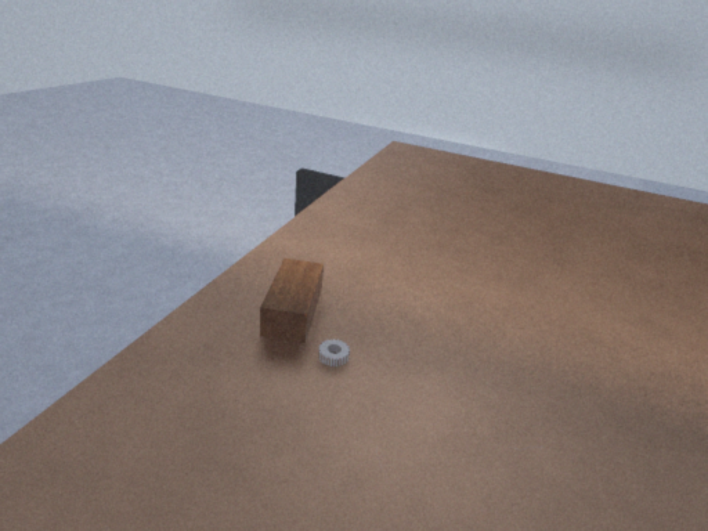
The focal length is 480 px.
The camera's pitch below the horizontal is 30 degrees.
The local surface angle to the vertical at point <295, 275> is 90 degrees.
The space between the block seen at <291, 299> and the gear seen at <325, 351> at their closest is 1.8 centimetres.
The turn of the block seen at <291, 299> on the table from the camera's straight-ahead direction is 3 degrees.
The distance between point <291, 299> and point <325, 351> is 6.2 centimetres.
